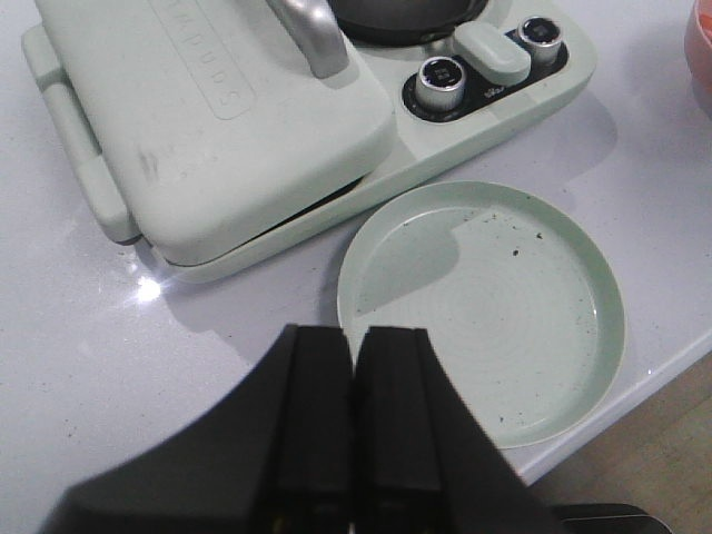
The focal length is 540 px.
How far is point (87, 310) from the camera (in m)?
0.38
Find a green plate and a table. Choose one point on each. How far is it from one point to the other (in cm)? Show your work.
Green plate: at (579, 367), depth: about 35.0 cm
Table: at (77, 333), depth: about 36.7 cm
Difference in the image plane: about 32.9 cm
Depth difference = 36.7 - 35.0 = 1.7 cm
Total distance = sqrt(difference in the image plane^2 + depth difference^2) = sqrt(32.9^2 + 1.7^2) = 32.9 cm
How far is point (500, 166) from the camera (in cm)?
43.2
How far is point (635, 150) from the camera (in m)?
0.44
